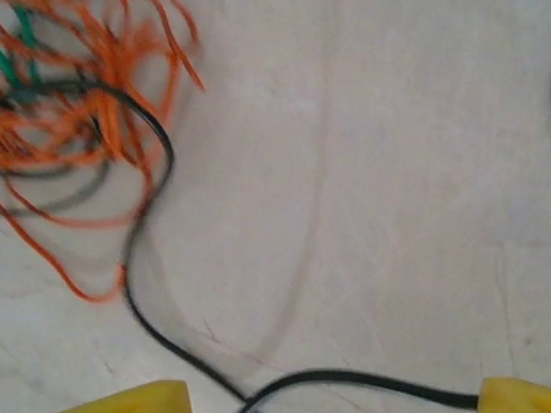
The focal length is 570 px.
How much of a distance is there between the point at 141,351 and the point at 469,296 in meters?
0.11

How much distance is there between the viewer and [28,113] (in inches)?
7.79

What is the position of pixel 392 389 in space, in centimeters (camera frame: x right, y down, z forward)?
(3.4, 5.2, 16.2)

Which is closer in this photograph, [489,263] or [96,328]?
[489,263]

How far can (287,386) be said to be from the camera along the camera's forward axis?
0.17 m

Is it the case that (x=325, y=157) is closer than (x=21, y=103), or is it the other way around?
(x=325, y=157)

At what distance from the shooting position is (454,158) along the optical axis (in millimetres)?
159

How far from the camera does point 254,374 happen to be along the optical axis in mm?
177

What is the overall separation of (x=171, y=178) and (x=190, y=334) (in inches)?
1.99

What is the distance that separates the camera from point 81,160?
19.6 centimetres

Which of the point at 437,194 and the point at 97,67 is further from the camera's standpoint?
the point at 97,67

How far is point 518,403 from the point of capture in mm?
77

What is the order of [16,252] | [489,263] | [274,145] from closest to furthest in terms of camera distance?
[489,263]
[274,145]
[16,252]

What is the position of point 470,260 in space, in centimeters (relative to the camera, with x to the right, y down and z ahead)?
(5.5, 1.5, 15.6)

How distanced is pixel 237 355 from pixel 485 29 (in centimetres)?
12.3

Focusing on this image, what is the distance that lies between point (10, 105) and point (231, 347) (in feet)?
0.36

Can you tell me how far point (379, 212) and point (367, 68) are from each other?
4.3 centimetres

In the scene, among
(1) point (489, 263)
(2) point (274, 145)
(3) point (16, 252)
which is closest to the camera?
(1) point (489, 263)

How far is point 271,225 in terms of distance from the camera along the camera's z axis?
178 mm

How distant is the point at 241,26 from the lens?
0.18m

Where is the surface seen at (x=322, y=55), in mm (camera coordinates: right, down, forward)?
(15, -47, 174)

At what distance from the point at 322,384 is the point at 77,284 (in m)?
0.09

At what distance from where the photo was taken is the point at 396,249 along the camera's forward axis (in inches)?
6.44
